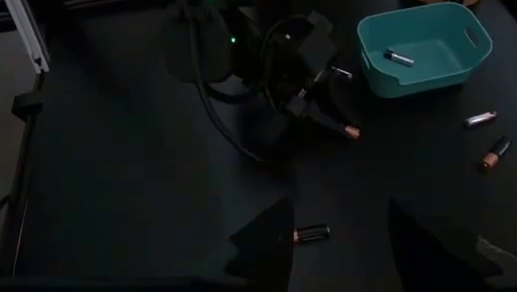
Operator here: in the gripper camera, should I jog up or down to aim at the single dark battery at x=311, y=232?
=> down
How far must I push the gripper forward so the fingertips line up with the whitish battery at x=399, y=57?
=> 38.3 centimeters
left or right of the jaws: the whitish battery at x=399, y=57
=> right
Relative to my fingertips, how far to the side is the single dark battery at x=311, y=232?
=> 0.7 centimeters left
